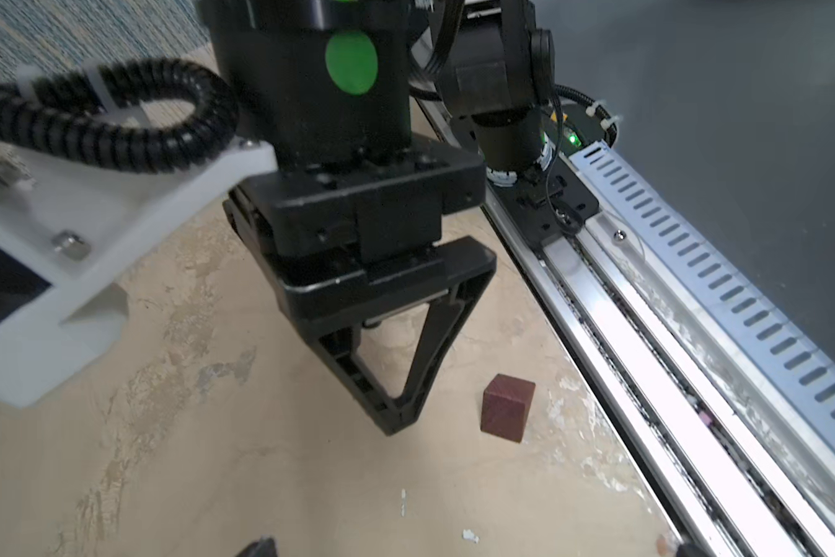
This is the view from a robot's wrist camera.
The dark brown block at (508, 392) is positioned to the gripper's right.
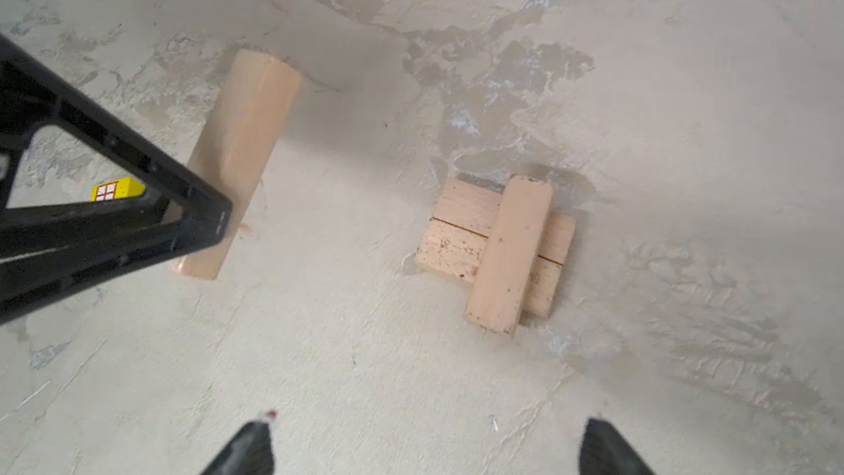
The plain pale plank at (524, 210) is positioned to the gripper's right.
